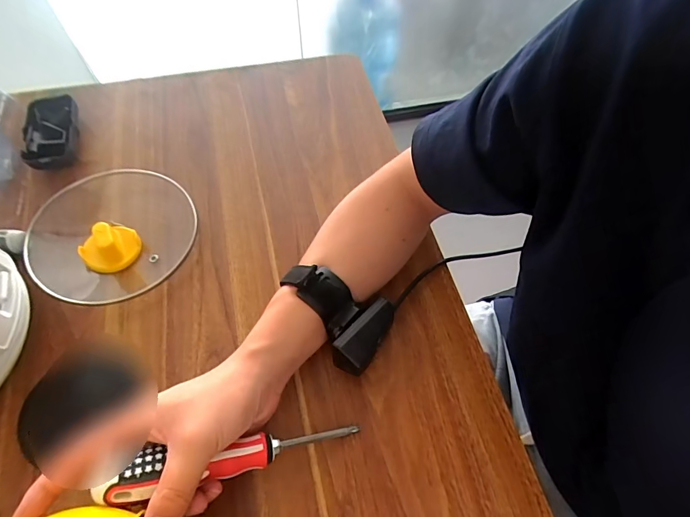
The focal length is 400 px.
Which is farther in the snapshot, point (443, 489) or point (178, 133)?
point (178, 133)

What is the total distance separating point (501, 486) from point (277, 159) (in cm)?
43.2

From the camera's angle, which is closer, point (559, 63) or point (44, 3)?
point (559, 63)

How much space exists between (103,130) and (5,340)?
0.32 metres

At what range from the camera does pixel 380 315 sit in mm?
356

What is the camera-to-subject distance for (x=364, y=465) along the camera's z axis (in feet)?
1.07

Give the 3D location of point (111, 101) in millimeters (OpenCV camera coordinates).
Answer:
(-326, -219, 571)

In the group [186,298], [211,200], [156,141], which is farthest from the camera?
[156,141]

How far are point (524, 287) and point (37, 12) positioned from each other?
1.40 meters

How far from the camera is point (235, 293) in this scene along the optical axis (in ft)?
1.34

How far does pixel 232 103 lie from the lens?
1.882 feet

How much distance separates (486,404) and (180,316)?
29.8 cm

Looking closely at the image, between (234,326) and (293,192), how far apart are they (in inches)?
7.04

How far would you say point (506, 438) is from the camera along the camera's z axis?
34.0 centimetres

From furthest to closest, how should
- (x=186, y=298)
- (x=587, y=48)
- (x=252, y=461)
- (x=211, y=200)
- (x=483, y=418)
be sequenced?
1. (x=211, y=200)
2. (x=186, y=298)
3. (x=483, y=418)
4. (x=252, y=461)
5. (x=587, y=48)

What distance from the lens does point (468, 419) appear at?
0.34 meters

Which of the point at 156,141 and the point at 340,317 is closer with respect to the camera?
the point at 340,317

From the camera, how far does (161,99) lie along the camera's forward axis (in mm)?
576

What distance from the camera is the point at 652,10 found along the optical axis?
0.604ft

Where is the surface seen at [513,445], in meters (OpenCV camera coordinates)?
(0.144, 0.160, 0.337)

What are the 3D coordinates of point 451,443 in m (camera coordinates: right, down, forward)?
(0.091, 0.157, 0.336)

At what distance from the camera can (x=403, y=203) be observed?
0.37 m

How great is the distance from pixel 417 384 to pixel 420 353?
1.15 inches
